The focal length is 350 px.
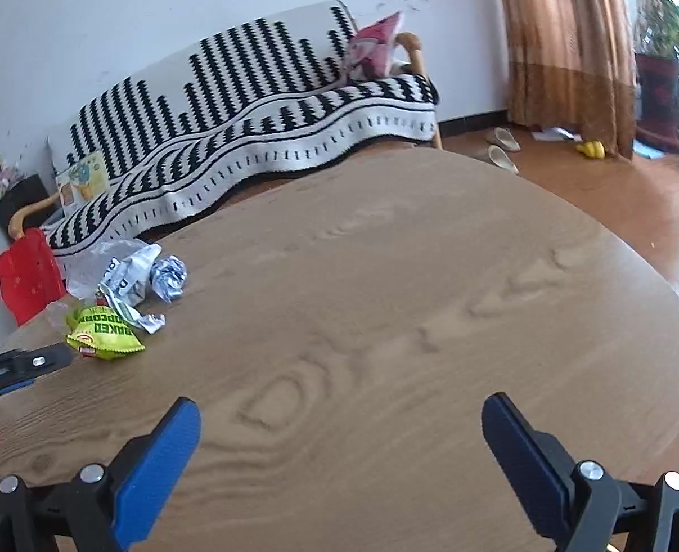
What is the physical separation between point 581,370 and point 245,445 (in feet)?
0.684

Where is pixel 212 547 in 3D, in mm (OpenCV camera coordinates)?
(-70, 145, 134)

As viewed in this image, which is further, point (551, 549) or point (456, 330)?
point (456, 330)

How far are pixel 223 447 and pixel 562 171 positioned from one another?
1.651 m

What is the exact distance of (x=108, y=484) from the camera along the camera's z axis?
0.057m

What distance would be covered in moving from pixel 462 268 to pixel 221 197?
924 millimetres

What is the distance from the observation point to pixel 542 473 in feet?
0.206

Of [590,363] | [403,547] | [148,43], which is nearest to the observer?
[403,547]

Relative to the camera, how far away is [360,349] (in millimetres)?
225

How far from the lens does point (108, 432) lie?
8.48 inches

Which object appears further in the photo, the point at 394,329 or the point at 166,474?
the point at 394,329

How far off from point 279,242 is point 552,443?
1.105ft

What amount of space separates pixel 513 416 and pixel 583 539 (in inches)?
1.90

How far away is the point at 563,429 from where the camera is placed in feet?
0.458

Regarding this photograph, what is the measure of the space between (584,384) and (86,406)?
0.400 m

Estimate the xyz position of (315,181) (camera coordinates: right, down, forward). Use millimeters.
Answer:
(-35, -140, 496)

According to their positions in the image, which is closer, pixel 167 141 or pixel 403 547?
pixel 403 547

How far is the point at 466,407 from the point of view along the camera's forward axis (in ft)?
0.558

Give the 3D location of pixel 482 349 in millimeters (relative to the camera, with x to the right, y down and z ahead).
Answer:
(89, 44, 197)

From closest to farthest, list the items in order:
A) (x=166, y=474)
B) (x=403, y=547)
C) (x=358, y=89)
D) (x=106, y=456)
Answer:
(x=166, y=474) → (x=403, y=547) → (x=106, y=456) → (x=358, y=89)

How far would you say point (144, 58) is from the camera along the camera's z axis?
1258mm

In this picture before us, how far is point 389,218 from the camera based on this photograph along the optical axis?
35.3cm

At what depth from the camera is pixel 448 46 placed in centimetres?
161.3
